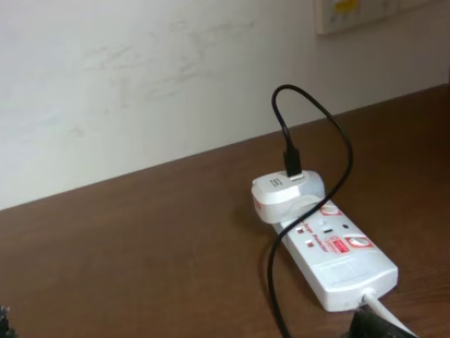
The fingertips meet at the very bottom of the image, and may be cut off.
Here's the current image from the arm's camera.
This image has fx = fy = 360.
The distance from the gripper fingertips to the white plug block near (348,268) is what, in meters? Use a full sentence.
Answer: The distance separating the white plug block near (348,268) from the fingertips is 0.238 m.
